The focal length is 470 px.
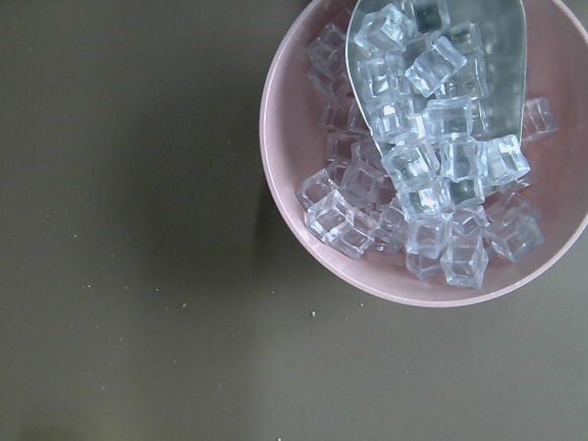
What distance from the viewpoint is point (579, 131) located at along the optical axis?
0.918ft

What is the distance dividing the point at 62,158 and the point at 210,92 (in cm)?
12.2

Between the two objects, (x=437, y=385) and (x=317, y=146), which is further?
(x=437, y=385)

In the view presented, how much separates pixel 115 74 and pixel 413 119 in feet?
0.751

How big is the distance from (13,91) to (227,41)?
0.545 feet

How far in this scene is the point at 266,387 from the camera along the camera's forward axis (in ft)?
1.184

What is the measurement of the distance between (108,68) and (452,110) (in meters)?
0.255

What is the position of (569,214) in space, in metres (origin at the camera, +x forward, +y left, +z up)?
(0.271, -0.161, 0.004)

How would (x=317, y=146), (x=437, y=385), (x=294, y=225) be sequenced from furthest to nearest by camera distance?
(x=437, y=385)
(x=317, y=146)
(x=294, y=225)

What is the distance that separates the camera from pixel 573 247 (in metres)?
0.354

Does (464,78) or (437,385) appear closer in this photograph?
(464,78)

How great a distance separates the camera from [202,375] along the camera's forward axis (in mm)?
362

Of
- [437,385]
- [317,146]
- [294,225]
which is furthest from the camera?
[437,385]

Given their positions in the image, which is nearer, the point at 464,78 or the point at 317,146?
the point at 464,78

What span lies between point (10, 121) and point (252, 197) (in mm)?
191

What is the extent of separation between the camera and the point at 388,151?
10.67 inches

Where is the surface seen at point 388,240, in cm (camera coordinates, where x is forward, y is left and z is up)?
(30.8, -6.2, -1.3)

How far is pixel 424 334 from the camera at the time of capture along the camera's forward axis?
0.358 m

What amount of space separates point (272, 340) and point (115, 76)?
0.763 ft

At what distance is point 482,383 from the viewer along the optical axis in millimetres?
357

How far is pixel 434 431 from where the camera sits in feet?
1.177

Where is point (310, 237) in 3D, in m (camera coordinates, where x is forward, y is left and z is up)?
(0.275, -0.010, -0.010)

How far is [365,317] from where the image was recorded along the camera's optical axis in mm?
358
